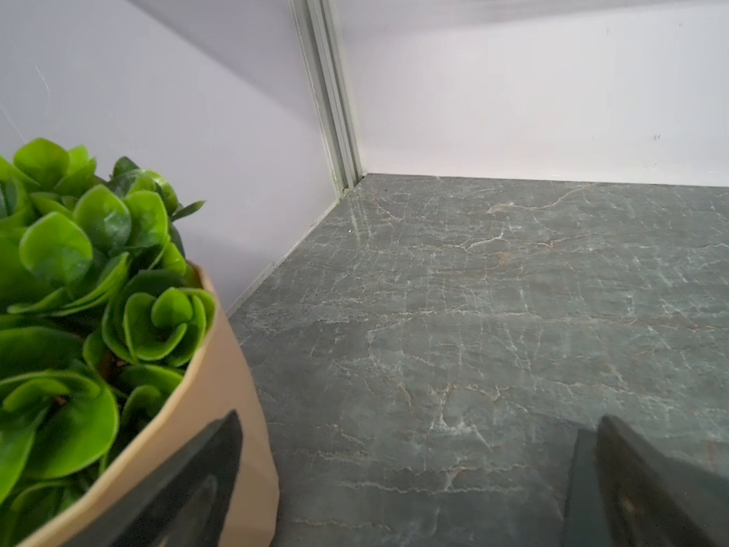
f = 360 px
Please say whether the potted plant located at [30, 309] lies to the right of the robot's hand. No
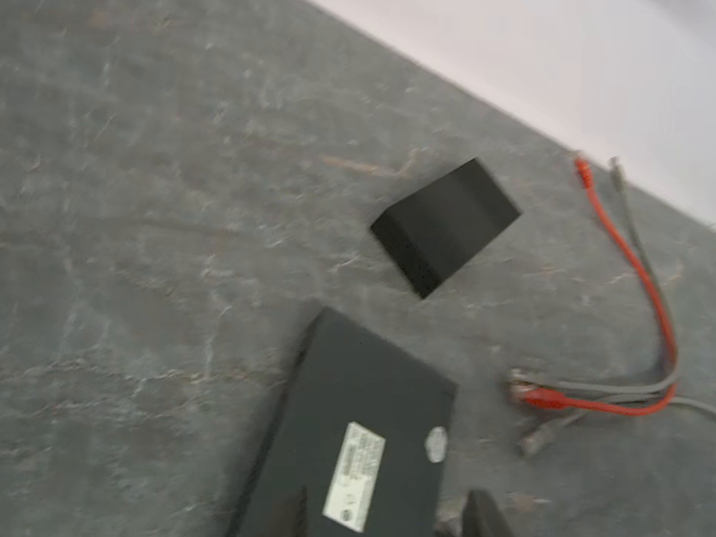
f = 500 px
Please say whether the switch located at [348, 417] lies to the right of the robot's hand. No
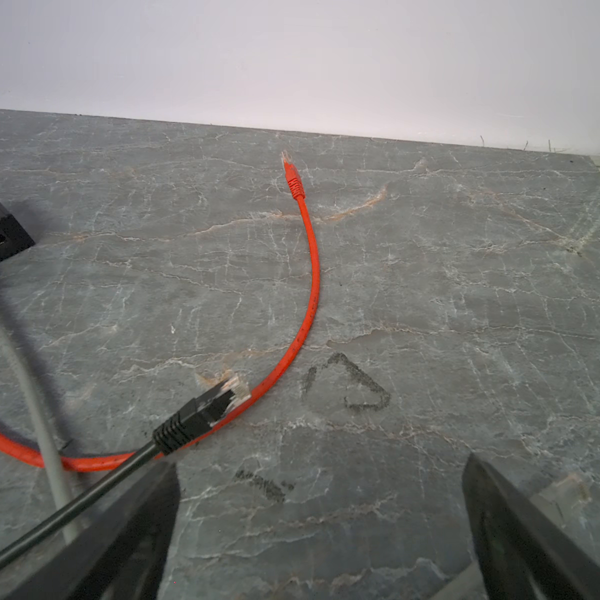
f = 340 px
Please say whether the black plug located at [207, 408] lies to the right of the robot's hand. No
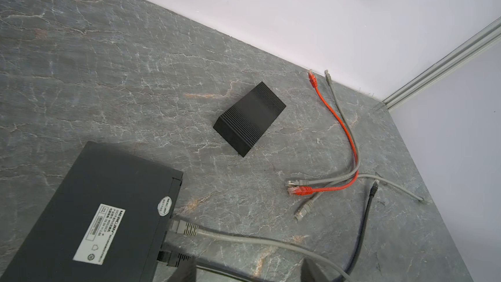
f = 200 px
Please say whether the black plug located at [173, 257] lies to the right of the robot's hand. No
